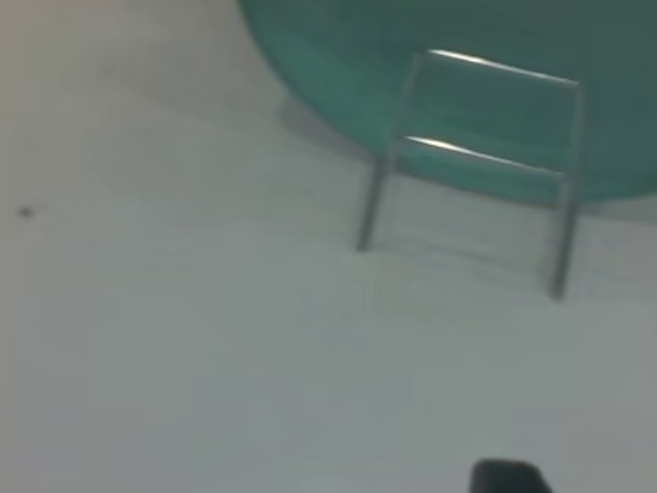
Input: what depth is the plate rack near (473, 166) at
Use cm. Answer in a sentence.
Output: Relative to the camera, the plate rack near (473, 166) sits at a depth of 44.9 cm.
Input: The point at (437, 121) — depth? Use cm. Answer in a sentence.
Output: The distance between the lens and the point at (437, 121) is 44.3 cm.
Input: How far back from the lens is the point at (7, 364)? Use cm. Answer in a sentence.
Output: The point at (7, 364) sits 43.8 cm from the camera.
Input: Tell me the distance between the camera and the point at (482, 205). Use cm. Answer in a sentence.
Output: The camera's distance to the point at (482, 205) comes out to 45.6 cm.
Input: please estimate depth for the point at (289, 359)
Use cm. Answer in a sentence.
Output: From the lens, the point at (289, 359) is about 43.3 cm away.
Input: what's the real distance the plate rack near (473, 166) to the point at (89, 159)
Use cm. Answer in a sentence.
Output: Measured in 3D, the distance from the plate rack near (473, 166) to the point at (89, 159) is 17.3 cm.
